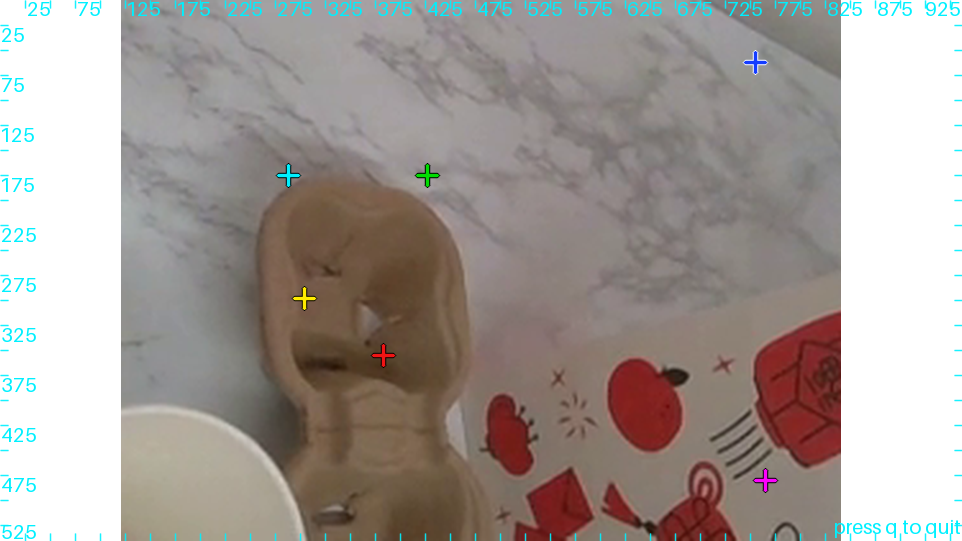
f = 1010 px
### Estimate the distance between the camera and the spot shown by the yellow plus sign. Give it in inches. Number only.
18.0

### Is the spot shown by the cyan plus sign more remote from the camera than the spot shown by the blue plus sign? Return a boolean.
False

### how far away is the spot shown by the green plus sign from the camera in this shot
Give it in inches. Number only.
21.3

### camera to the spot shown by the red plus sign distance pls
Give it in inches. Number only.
18.5

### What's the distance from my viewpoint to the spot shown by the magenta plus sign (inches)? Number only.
15.2

